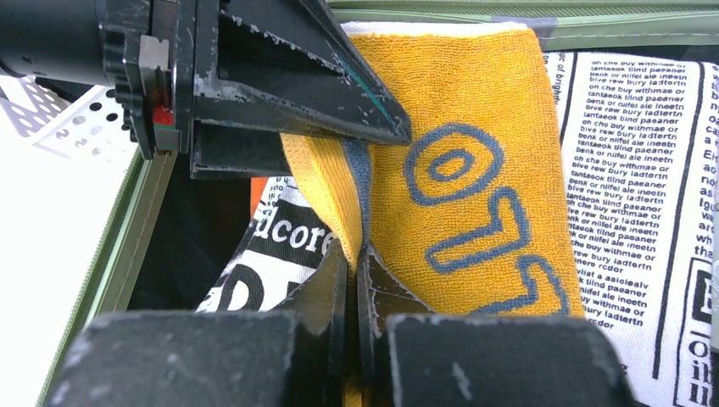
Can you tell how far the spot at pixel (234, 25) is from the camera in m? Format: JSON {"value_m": 0.110}
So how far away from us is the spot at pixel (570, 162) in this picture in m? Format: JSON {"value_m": 0.172}
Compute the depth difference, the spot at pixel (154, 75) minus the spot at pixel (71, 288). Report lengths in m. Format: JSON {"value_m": -0.203}
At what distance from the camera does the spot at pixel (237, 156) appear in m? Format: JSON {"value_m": 0.162}
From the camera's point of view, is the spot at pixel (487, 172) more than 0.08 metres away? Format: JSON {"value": true}
